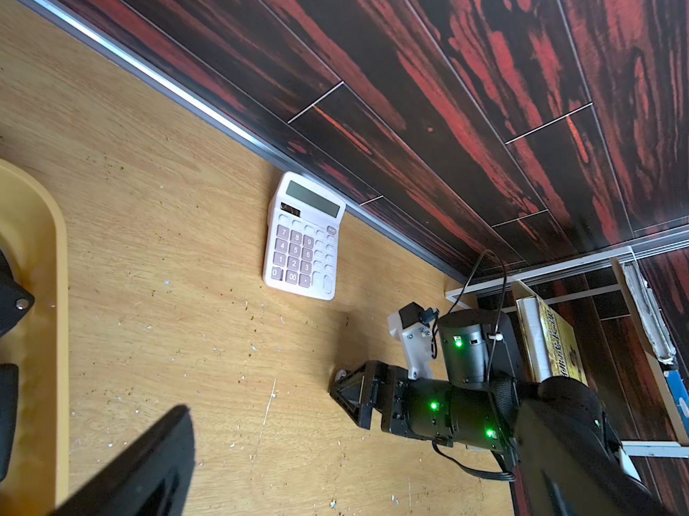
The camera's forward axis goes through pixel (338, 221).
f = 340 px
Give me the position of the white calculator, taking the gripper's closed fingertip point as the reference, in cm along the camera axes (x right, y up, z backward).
[-6.2, 7.9, -38.9]
